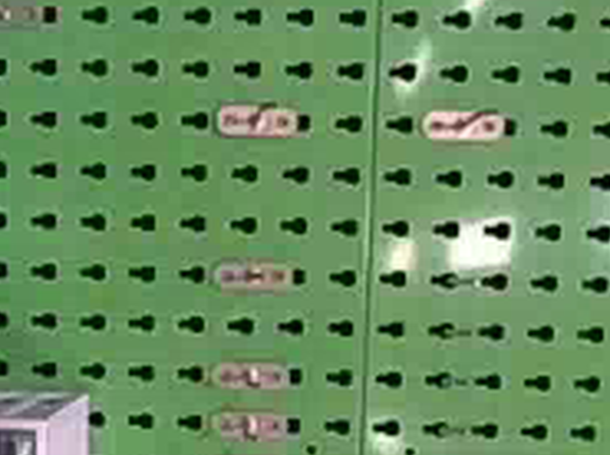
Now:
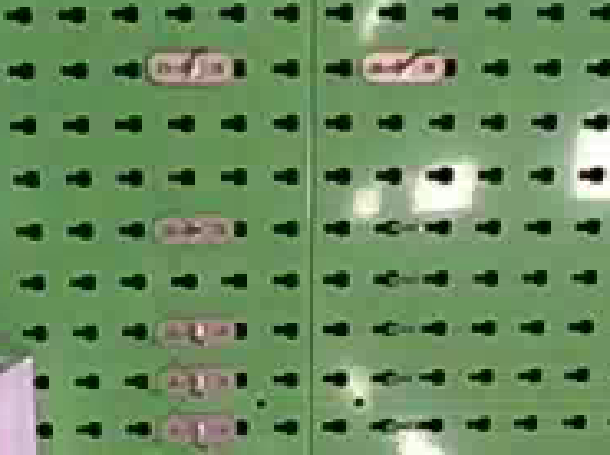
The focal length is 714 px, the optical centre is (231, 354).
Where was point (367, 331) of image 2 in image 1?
[420, 382]
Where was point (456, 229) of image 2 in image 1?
[512, 284]
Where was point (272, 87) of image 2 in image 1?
[334, 141]
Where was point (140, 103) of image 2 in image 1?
[206, 153]
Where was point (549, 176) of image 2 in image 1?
[606, 235]
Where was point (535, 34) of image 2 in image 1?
[594, 97]
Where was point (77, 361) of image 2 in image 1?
[133, 400]
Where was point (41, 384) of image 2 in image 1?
[96, 421]
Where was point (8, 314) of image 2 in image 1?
[68, 352]
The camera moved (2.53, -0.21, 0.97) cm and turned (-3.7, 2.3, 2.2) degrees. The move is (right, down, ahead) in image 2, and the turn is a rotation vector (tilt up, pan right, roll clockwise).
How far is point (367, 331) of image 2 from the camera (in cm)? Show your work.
Match in image 1: (420, 382)
Lens distortion: small
Without the rotation = (420, 382) rotated by (3.7, -2.3, -2.2) degrees = (390, 329)
Parallax in x = 390 − 367 = 23 px
Pixels from centre = 390 − 231 = 159 px
Depth = (focal length × move right − pixels from centre × move ahead) / parallax = (714 × 2.53 − 159 × 0.97) / 23 = (1806.42 − 154.23) / 23 = 1652.19 / 23 = 71.8 cm
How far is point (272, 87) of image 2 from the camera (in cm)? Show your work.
Match in image 1: (334, 141)
Lens distortion: small
Without the rotation = (334, 141) rotated by (3.7, -2.3, -2.2) degrees = (298, 88)
Parallax in x = 298 − 272 = 26 px
Pixels from centre = 298 − 231 = 67 px
Depth = (focal length × move right − pixels from centre × move ahead) / parallax = (714 × 2.53 − 67 × 0.97) / 26 = (1806.42 − 64.99) / 26 = 1741.43 / 26 = 67.0 cm
